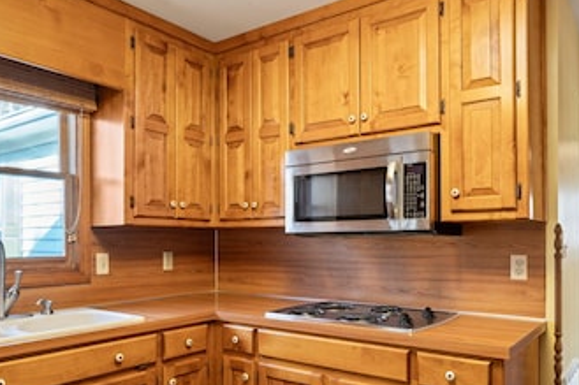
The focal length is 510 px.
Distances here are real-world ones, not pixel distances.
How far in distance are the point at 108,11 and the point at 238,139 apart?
903 millimetres

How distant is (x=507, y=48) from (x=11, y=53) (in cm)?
202

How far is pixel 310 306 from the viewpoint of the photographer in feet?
8.40

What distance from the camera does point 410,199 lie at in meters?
2.21

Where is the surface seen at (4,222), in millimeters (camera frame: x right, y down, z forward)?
(-1346, 151, 2452)

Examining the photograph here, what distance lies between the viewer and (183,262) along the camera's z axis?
3.20 m

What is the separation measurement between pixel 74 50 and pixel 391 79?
1.45m

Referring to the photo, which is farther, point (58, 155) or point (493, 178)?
point (58, 155)

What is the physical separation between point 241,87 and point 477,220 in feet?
5.05

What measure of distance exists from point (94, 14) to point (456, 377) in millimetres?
2245

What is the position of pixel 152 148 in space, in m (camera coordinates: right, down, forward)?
(-0.71, -0.22, 2.72)

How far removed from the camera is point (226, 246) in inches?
133

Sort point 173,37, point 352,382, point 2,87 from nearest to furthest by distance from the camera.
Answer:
point 352,382 < point 2,87 < point 173,37

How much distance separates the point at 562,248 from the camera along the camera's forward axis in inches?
88.9

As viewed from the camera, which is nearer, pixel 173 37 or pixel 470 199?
pixel 470 199

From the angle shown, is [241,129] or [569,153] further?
[241,129]

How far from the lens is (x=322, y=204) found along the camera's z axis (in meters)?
2.53

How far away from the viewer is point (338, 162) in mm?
2467

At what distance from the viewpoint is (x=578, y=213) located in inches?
107

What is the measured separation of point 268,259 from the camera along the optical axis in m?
3.17

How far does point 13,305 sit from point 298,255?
1.50 m

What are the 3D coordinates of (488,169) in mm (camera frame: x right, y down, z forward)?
(823, -88, 2093)

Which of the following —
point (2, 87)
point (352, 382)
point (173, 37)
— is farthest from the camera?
point (173, 37)
